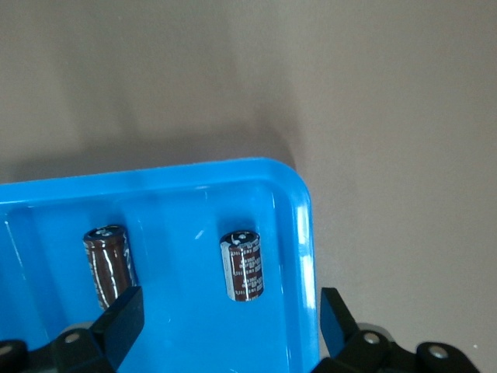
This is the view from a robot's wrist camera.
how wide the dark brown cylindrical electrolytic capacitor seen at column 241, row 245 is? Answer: 2.7 centimetres.
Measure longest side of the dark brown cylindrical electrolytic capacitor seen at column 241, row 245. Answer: 5.3 centimetres.
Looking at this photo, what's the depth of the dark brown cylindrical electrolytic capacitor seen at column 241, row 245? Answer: 21.3 centimetres.
